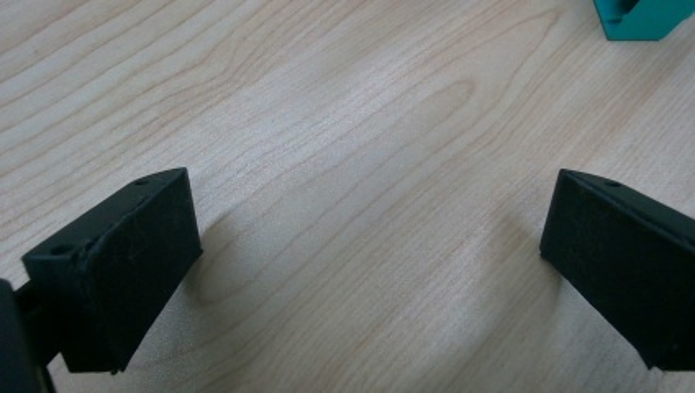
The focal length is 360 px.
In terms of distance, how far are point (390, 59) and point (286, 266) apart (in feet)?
0.248

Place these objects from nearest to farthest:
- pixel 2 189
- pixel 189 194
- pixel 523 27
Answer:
1. pixel 189 194
2. pixel 2 189
3. pixel 523 27

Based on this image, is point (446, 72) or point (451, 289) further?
point (446, 72)

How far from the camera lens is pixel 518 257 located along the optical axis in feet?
0.310

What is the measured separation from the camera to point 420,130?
0.109m

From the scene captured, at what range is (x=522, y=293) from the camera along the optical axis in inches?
3.58

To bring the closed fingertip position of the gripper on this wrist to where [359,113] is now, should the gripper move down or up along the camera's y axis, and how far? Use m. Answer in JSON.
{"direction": "up", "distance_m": 0.021}

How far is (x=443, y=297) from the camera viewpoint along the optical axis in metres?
0.091

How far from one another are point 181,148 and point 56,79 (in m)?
0.052

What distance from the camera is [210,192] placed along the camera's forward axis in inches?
3.96

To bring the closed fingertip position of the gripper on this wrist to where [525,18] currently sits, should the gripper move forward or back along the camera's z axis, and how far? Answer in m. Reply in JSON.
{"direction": "forward", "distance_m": 0.019}

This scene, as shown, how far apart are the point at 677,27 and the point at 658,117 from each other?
0.042 meters

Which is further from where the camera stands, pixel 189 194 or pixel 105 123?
pixel 105 123

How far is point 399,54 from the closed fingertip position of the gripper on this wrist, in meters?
0.047

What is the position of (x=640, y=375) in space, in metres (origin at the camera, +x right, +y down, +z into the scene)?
(0.070, 0.043, 0.084)

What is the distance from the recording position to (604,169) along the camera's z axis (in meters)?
0.104

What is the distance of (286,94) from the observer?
113 mm

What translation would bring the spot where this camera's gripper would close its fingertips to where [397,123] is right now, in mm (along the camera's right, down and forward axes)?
(11, -18, 2)

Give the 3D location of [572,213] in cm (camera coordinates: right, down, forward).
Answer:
(4.8, 0.4, 7.5)

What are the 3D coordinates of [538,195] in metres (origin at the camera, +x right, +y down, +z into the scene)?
(0.054, 0.000, 0.101)

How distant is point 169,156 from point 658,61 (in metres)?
0.162

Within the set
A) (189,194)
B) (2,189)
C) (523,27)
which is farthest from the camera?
(523,27)

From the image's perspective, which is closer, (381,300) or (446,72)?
(381,300)

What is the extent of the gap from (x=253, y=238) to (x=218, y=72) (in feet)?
0.190

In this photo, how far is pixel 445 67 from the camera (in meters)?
0.118

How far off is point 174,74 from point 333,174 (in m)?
0.064

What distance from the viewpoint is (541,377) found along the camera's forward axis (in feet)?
0.275
